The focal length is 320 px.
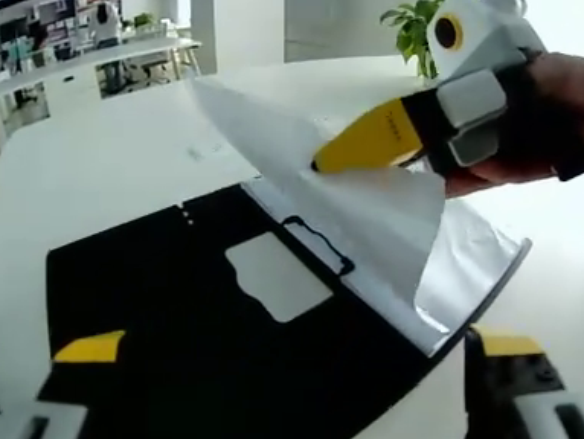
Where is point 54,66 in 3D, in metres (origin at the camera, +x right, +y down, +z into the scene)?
(-2.005, -1.208, 1.903)

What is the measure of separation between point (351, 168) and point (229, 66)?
2.894 m

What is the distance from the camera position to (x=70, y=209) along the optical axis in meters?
0.375

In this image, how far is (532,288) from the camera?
26.1 centimetres

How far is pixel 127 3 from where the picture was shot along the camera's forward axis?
5083mm

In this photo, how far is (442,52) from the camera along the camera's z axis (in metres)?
0.184

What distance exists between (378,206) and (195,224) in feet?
0.861

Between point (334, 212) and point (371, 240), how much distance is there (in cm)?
2.1

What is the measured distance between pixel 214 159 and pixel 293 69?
712 millimetres

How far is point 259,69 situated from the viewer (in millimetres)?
1034

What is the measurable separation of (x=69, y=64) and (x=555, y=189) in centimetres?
288.2

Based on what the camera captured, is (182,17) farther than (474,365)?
Yes

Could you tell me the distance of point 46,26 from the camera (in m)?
2.978

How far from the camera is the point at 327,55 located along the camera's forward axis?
312.2 cm

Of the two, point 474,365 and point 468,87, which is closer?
point 474,365

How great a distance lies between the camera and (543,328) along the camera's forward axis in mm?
221

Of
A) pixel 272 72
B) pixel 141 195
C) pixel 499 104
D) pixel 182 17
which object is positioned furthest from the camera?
pixel 182 17

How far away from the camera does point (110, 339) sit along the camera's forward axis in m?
0.095

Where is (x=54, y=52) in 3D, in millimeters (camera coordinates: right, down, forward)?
(-2324, -1528, 2148)

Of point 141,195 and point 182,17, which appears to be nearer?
point 141,195

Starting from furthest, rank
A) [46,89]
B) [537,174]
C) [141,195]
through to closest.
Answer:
[46,89]
[141,195]
[537,174]

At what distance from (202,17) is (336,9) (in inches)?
53.70

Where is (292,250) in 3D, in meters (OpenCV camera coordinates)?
(0.000, 0.031, 0.319)
